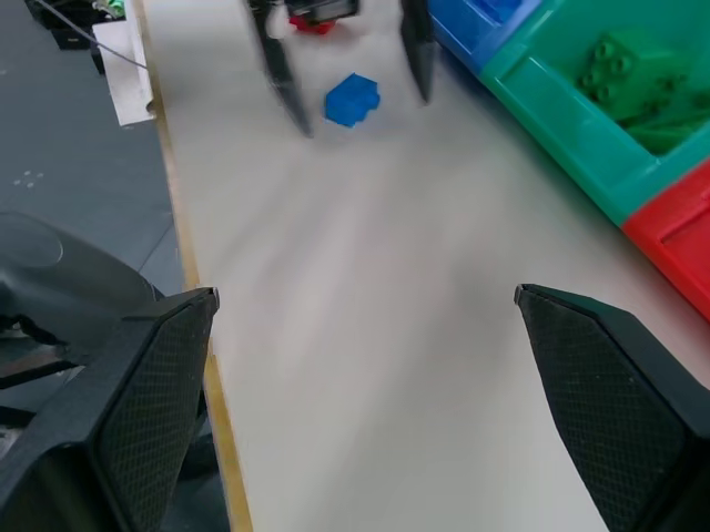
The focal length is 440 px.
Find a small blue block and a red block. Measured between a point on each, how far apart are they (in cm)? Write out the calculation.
Small blue block: at (353, 99), depth ≈ 26.1 cm
Red block: at (669, 227), depth ≈ 19.0 cm
Offset in the image plane ≈ 16.1 cm
Depth offset = 26.1 − 19.0 = 7.1 cm
Distance = √(offset in the image plane² + depth offset²) = √(16.1² + 7.1²) = 17.6 cm
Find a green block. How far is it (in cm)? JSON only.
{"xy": [632, 78], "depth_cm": 24.3}
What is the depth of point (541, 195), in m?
0.241
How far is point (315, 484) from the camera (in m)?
0.159
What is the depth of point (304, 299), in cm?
20.6
